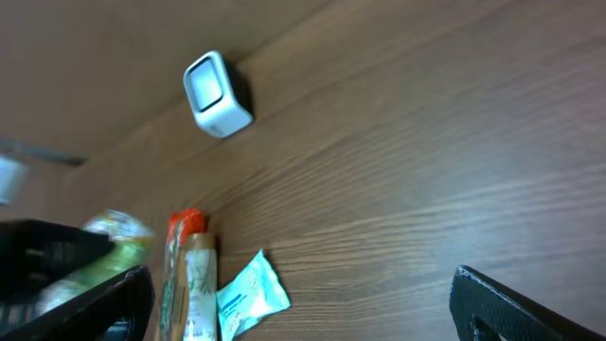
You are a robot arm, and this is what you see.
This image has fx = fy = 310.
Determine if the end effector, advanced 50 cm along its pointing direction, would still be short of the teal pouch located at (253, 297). no
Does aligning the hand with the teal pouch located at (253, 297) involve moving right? no
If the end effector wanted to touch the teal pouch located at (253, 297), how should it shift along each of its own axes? 6.5 cm left; 25.7 cm down; 23.1 cm forward
